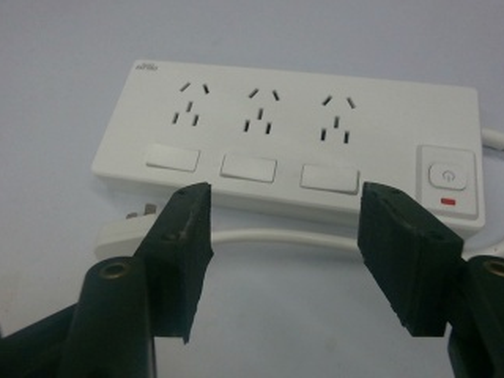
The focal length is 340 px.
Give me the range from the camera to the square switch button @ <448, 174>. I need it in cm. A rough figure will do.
roughly 17cm

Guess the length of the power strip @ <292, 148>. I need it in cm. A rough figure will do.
roughly 21cm

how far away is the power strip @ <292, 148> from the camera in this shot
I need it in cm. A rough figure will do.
roughly 19cm

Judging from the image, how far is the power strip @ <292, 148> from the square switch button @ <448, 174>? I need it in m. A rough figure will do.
roughly 0.08m

